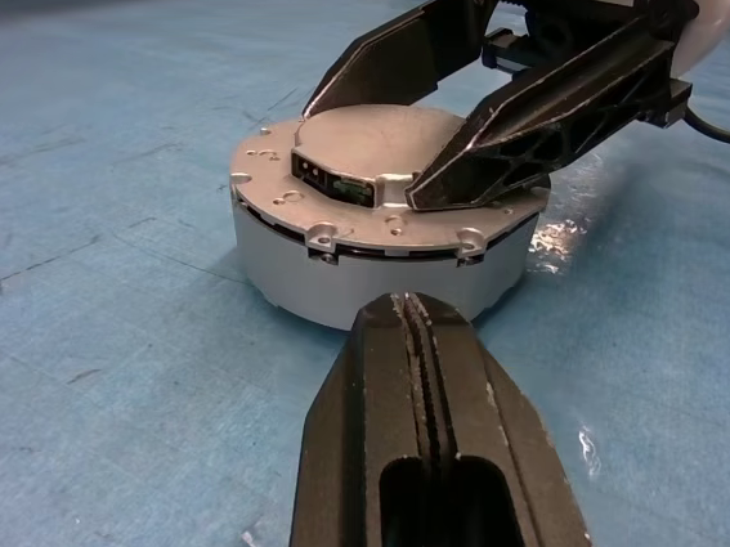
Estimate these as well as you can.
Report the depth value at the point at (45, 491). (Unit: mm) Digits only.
102
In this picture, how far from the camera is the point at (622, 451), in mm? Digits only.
116
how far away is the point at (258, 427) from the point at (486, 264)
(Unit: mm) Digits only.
67
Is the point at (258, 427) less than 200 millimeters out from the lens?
yes
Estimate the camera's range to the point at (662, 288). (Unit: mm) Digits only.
167
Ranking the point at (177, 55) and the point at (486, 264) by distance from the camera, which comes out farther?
point at (177, 55)
